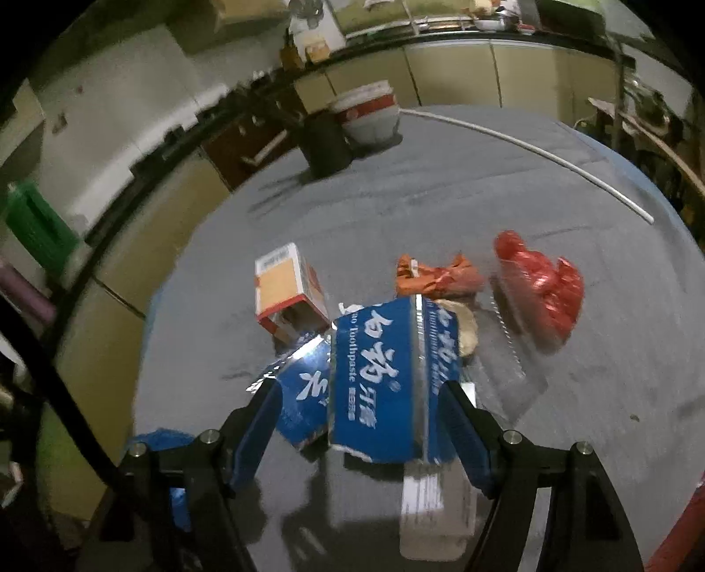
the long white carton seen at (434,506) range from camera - 12.7 centimetres
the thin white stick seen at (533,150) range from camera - 28.2 centimetres
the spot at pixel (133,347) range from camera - 43.4 centimetres
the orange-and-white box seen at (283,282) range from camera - 22.4 centimetres
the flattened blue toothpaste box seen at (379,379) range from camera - 13.5 centimetres
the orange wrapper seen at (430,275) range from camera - 20.4 centimetres
